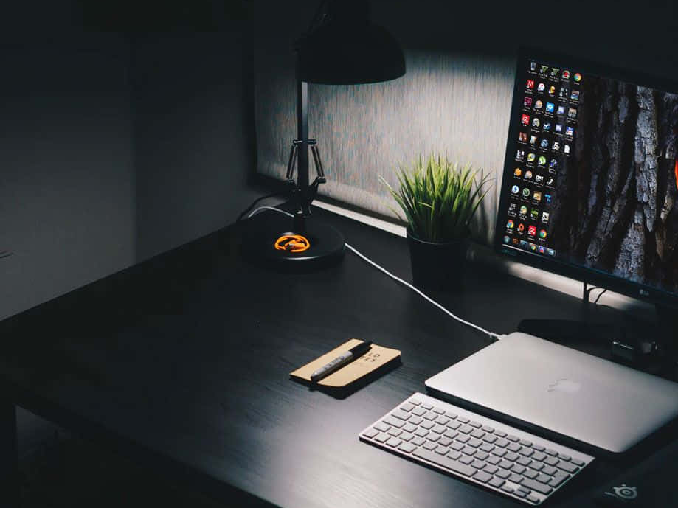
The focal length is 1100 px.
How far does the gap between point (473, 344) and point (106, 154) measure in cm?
131

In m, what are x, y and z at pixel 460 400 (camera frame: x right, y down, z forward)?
(0.19, 0.22, 1.66)

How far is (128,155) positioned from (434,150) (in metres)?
0.97

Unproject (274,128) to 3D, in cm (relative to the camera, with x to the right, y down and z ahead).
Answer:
(-15, -29, 255)

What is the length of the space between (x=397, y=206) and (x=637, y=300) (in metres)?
0.58

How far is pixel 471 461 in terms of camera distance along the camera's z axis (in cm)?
151

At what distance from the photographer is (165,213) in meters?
2.89

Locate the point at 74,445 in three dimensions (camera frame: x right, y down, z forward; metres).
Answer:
(-0.69, 0.50, 2.84)

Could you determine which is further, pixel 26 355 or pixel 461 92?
pixel 461 92

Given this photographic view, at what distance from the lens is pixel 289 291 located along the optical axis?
2.06m

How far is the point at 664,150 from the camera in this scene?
5.58ft

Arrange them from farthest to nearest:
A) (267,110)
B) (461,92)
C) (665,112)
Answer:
(267,110), (461,92), (665,112)

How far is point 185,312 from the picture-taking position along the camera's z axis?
1968 mm

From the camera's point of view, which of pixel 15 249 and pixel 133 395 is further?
pixel 15 249

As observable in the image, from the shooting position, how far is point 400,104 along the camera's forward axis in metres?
2.28

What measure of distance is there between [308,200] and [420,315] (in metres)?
0.43

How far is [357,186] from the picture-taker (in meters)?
2.42

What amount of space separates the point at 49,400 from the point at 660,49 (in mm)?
1168

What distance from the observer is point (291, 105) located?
2.48 meters

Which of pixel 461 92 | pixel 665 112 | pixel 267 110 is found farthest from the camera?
pixel 267 110

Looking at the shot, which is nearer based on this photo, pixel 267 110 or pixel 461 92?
pixel 461 92

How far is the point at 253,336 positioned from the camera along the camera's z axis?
1.88m

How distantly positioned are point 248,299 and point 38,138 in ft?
2.82
